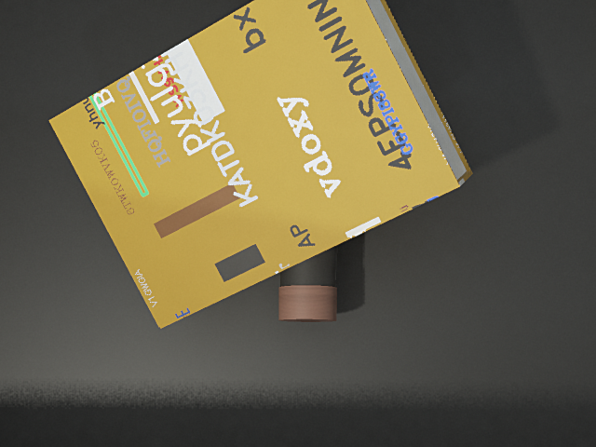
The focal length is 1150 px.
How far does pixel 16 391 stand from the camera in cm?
62.8

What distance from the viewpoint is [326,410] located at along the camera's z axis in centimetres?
61.4

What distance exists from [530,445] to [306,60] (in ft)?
0.781

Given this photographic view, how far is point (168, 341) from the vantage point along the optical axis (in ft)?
2.051

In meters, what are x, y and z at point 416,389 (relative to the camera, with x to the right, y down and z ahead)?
(0.063, 0.089, 0.612)

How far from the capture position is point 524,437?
0.604 m

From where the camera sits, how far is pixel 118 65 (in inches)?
25.53

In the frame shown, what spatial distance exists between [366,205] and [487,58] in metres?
0.147

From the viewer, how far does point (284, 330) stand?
62.1 centimetres

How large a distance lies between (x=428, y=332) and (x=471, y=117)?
0.121m

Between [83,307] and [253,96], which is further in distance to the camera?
[83,307]

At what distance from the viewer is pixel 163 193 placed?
0.568 m

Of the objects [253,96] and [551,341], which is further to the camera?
[551,341]

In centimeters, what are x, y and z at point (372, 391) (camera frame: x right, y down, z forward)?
(4.0, 9.0, 61.3)

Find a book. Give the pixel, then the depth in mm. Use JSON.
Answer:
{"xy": [259, 147], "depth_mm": 546}

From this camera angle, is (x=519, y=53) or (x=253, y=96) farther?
(x=519, y=53)

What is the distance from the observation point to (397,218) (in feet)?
2.050
